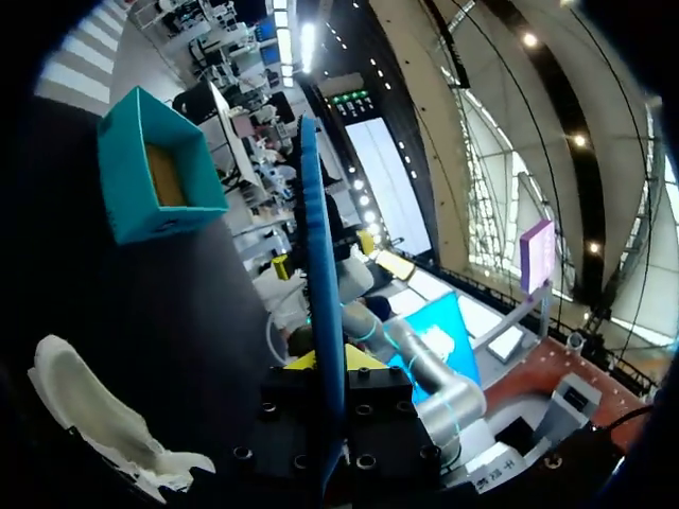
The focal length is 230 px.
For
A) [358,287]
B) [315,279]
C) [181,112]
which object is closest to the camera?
[315,279]

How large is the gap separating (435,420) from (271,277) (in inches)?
49.56

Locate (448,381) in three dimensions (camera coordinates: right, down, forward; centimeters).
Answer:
(25.8, 28.3, 42.2)

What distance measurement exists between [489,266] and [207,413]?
19.424ft

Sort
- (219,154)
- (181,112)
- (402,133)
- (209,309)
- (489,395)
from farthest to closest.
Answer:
(402,133)
(219,154)
(489,395)
(181,112)
(209,309)

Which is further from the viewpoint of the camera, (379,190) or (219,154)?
(379,190)

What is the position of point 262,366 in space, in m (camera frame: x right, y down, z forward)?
(-0.259, 0.369, 0.685)

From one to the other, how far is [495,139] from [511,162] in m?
0.606

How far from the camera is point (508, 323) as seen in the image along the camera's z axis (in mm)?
1710

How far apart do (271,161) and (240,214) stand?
1.532 metres

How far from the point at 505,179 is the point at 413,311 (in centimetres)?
436.3

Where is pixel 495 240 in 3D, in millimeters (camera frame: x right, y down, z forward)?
(3808, -471, 4407)

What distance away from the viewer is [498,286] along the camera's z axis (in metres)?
4.164

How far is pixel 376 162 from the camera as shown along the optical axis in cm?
611.4

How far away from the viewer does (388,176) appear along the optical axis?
617.9 cm

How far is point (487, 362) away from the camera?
2227 millimetres

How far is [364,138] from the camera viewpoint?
599.4 cm

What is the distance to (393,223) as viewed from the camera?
6.355 metres

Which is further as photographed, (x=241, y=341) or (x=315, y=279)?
(x=241, y=341)

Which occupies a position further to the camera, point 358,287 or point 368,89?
point 368,89

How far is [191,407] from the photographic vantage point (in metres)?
0.290

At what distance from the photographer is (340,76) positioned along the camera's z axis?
552.6 cm

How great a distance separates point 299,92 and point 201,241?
7495mm
